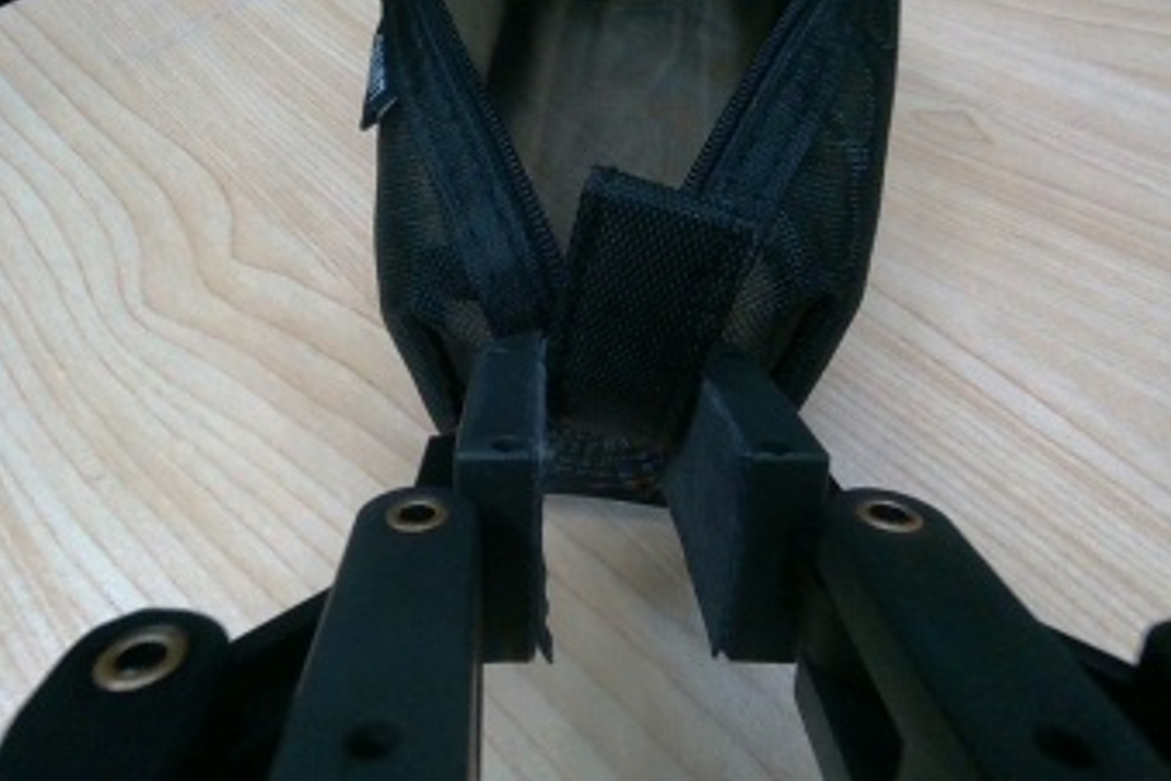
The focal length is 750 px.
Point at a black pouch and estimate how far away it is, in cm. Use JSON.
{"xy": [633, 126], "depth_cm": 21.6}
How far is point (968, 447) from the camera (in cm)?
14.9
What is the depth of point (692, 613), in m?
0.135
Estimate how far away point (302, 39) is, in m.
0.262
